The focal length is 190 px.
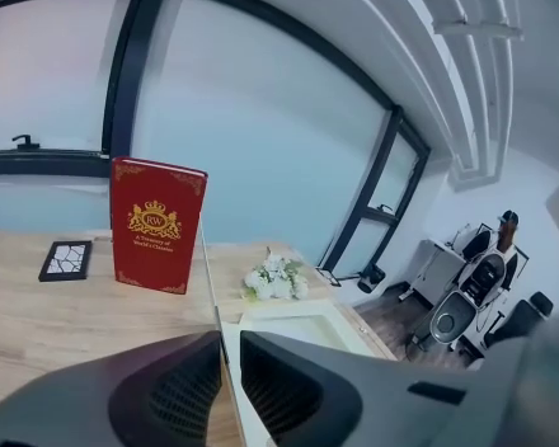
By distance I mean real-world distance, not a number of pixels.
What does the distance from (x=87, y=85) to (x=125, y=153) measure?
0.34 m

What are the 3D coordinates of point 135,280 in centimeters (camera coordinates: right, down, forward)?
(-30.6, 12.2, 32.7)

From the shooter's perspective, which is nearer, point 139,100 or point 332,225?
point 139,100

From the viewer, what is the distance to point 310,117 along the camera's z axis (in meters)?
1.09

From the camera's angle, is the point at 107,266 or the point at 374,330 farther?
the point at 374,330

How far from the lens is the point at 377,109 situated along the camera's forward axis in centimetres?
136.0

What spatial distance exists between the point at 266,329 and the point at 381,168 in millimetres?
1592

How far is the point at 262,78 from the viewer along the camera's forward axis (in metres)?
0.84

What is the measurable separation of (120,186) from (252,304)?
1.260ft

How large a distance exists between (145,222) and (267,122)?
0.87 metres

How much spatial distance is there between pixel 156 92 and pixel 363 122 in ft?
4.37

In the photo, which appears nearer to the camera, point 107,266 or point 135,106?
point 107,266

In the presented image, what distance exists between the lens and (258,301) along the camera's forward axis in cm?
45.4

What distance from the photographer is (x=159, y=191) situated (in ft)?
0.92

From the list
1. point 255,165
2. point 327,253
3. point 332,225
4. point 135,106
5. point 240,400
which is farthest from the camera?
point 327,253

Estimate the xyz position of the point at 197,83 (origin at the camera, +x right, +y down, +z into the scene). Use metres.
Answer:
(-0.322, -0.631, 0.697)

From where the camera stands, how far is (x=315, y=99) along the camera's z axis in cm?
105.5

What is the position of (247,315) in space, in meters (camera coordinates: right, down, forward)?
(-0.060, 0.187, 0.360)

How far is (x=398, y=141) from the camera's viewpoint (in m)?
1.63

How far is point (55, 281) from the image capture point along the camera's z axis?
0.729ft

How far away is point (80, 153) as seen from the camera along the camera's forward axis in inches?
19.67

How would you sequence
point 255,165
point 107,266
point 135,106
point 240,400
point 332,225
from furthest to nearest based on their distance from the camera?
point 332,225 → point 255,165 → point 135,106 → point 107,266 → point 240,400

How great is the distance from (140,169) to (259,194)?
2.909ft
